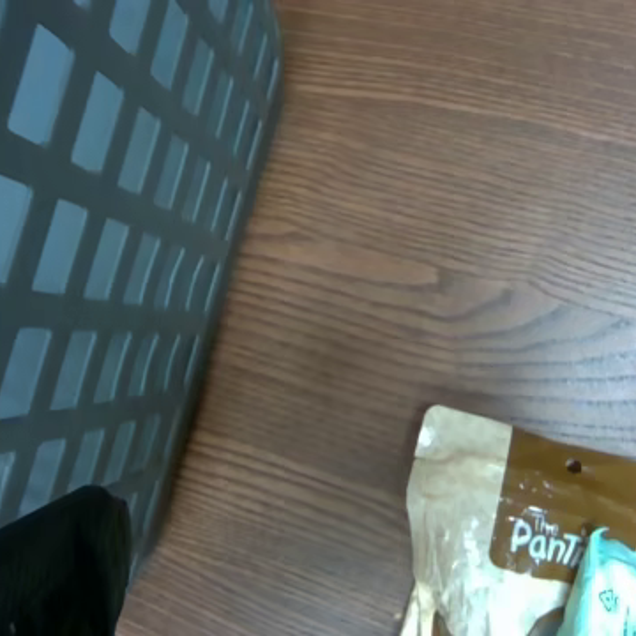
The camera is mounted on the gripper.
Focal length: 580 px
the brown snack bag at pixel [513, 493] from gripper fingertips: 0.189 metres
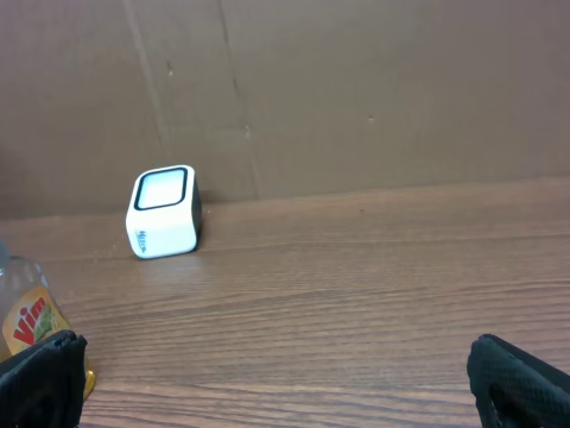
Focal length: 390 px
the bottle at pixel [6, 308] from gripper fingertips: 0.263 metres
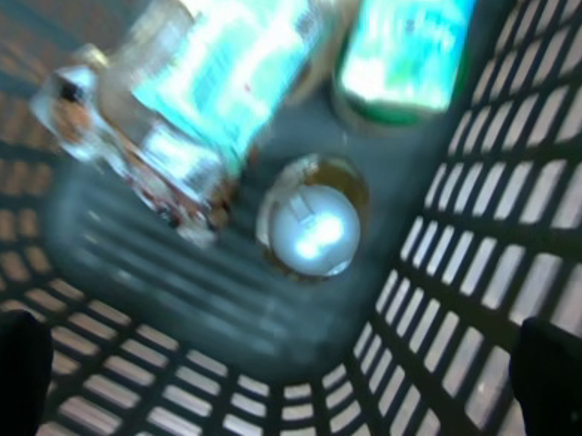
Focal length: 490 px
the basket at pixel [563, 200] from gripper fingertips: 0.130 metres
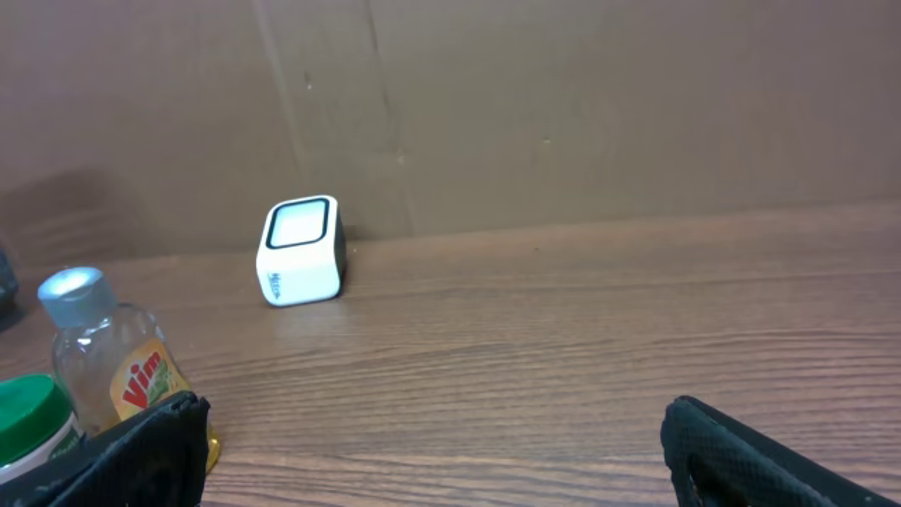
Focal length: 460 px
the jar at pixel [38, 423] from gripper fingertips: 0.329 metres
